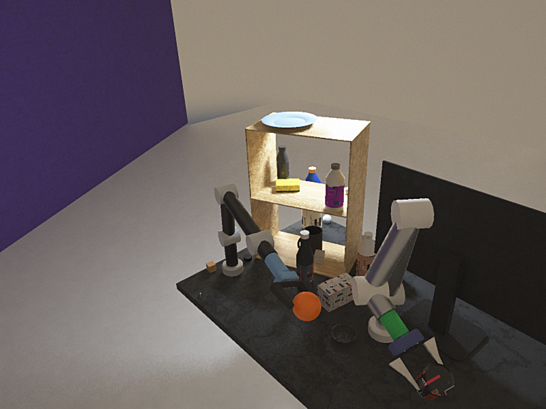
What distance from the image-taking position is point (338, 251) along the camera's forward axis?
163.4 cm

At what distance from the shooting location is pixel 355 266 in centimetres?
154.5

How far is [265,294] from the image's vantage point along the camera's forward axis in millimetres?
1423

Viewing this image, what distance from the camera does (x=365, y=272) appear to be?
57.10 inches

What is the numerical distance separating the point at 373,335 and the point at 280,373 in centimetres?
30.5

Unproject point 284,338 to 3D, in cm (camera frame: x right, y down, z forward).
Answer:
(3.7, 41.4, 124.0)

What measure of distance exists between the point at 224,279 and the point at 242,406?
82.6 cm

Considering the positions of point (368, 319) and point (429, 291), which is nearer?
point (368, 319)

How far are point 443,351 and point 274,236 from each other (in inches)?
32.21

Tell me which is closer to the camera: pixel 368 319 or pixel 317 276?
pixel 368 319

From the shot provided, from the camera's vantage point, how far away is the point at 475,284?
1.097m

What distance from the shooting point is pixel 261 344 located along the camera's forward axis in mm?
1222

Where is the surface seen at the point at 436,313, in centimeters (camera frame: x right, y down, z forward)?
(48.9, 32.6, 120.3)

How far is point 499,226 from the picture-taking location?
3.251 feet

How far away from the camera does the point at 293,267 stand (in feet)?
5.099

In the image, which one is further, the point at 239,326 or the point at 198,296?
the point at 198,296

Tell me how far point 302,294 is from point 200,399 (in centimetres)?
131.4
